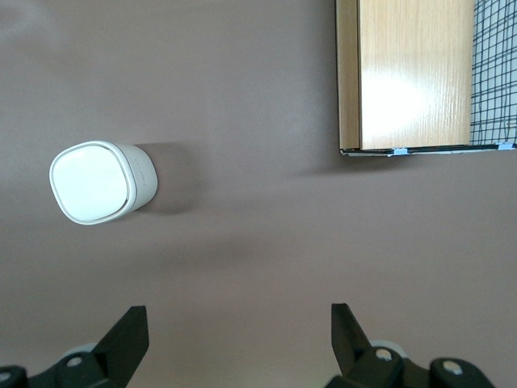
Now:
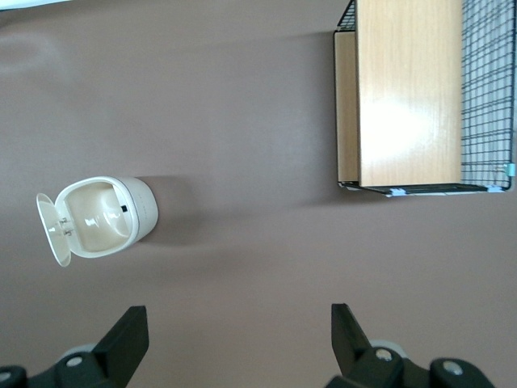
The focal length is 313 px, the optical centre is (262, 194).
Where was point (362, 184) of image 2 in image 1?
[363, 147]
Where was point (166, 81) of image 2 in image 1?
[158, 45]
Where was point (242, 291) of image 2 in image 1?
[242, 263]
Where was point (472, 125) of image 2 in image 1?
[484, 80]
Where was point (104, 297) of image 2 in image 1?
[104, 269]
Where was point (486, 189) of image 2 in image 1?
[496, 146]
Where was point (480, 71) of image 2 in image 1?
[494, 18]
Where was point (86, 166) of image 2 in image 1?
[79, 138]
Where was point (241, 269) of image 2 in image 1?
[241, 241]
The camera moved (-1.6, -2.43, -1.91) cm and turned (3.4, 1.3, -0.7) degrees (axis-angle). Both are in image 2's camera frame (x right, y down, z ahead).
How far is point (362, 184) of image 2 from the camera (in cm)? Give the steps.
Same point in image 1: (363, 147)
Lens distortion: small
With the camera's turn undone = (363, 147) rotated by (-3.4, -1.3, 0.7) degrees = (355, 167)
Shift in y = 167 - 184 = -17 px
Pixels from centre = 167 - 194 = -27 px
Depth = (focal length · move down - pixels from centre · move ahead) / shift = (313 · (-2.43) - (-27) · (-1.91)) / (-17) = (-760.59 - 51.57) / (-17) = -812.16 / (-17) = 47.8 cm
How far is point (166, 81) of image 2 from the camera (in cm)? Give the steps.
Same point in image 1: (158, 45)
Lens distortion: small
With the camera's turn undone = (158, 45) rotated by (-3.4, -1.3, 0.7) degrees = (155, 65)
Shift in y = 65 - 81 = -16 px
Pixels from centre = 65 - 194 = -129 px
Depth = (focal length · move down - pixels from centre · move ahead) / shift = (313 · (-2.43) - (-129) · (-1.91)) / (-16) = (-760.59 - 246.39) / (-16) = -1006.98 / (-16) = 62.9 cm
